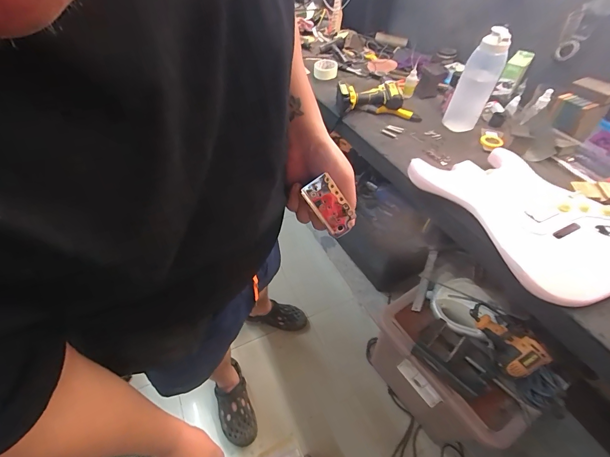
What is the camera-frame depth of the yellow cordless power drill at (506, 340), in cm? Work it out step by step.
Opposite edges: (478, 303), (527, 376)
Actual size parallel to the image plane ~ 23.5 cm
Apparent size = sqrt((527 - 478)**2 + (376 - 303)**2) = 88 px
Focal length ~ 310 px
Distance from the camera = focal length * actual size / apparent size = 310 * 23.5 / 88 = 82.8 cm
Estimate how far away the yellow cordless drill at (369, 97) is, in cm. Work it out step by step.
Opposite edges: (336, 97), (403, 95)
Actual size parallel to the image plane ~ 22.6 cm
Apparent size = sqrt((403 - 336)**2 + (97 - 95)**2) = 67 px
Distance from the camera = focal length * actual size / apparent size = 310 * 22.6 / 67 = 104.6 cm
